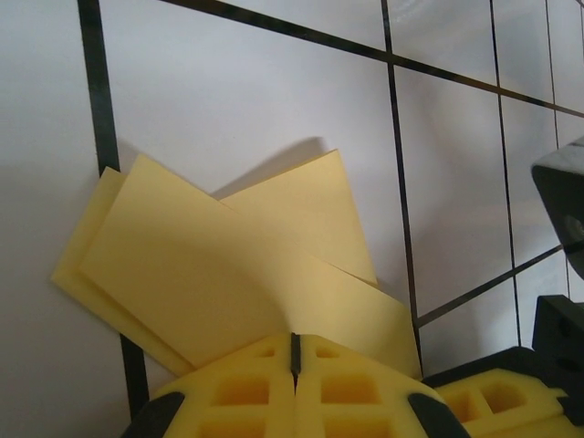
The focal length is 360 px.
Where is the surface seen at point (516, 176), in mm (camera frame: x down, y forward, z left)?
(-26, 207, -130)

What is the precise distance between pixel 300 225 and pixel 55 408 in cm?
6.5

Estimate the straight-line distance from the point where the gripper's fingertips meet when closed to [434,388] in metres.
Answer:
0.053

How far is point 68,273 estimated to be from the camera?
0.066 m

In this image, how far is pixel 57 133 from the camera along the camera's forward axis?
0.216ft

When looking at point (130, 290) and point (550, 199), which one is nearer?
point (130, 290)

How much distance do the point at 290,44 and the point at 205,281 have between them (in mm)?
70

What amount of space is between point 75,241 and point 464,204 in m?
0.156

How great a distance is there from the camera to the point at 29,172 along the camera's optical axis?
6.3 centimetres

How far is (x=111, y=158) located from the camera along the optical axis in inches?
2.82

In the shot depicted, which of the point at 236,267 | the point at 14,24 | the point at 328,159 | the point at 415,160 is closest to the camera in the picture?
the point at 14,24

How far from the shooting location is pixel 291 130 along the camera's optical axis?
101mm

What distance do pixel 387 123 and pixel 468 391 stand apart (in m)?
0.091

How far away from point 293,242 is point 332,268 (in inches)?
0.65

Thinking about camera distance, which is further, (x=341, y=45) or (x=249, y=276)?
(x=341, y=45)

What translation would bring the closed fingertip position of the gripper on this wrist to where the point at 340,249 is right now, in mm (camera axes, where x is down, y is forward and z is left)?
(-26, 15, -14)

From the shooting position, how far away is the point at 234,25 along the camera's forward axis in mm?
91

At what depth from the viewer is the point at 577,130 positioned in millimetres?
295

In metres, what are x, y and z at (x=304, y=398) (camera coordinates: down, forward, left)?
(0.031, 0.062, -0.002)

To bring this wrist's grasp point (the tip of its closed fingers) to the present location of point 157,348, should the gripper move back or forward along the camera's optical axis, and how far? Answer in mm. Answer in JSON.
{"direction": "back", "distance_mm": 18}

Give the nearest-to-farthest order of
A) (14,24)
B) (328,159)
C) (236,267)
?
(14,24), (236,267), (328,159)

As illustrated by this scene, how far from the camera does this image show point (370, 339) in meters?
0.115

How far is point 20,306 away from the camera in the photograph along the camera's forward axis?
2.43 inches

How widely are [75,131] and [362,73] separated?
0.091 metres

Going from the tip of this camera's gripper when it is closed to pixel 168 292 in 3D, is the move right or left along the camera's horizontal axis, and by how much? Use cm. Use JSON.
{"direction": "left", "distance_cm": 2.7}

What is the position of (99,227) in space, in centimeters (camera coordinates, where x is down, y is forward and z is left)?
(0.1, 6.9, 3.7)

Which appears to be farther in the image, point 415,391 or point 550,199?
point 550,199
